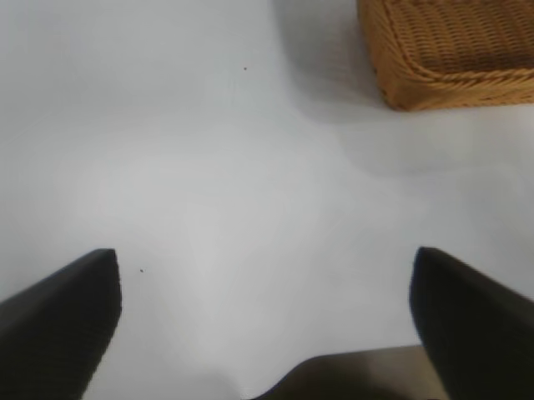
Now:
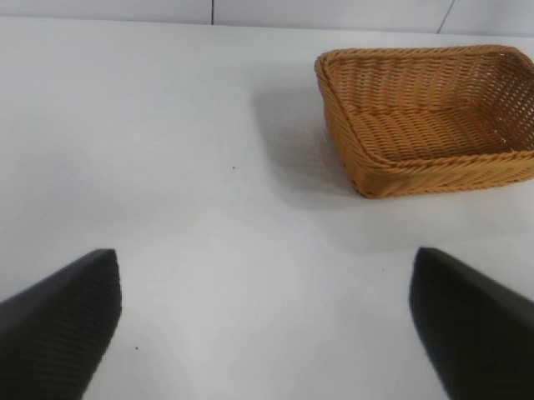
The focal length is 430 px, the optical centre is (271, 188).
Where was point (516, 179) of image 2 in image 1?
out of view
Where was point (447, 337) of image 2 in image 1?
on the gripper
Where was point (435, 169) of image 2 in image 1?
[485, 85]
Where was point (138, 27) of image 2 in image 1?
out of view
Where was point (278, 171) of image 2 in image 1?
[297, 73]
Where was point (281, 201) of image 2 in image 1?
[299, 110]
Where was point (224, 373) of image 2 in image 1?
[232, 297]
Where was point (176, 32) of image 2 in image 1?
out of view
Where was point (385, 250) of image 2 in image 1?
[411, 171]
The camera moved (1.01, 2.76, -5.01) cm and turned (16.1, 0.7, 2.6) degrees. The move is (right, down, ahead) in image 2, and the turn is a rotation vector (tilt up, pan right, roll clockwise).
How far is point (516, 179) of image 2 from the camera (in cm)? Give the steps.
In image 1: out of view, so can't triangulate
Estimated depth ≈ 50.2 cm
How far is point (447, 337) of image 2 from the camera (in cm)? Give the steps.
In image 1: it moves with the camera, so can't triangulate
Estimated depth ≈ 10.5 cm
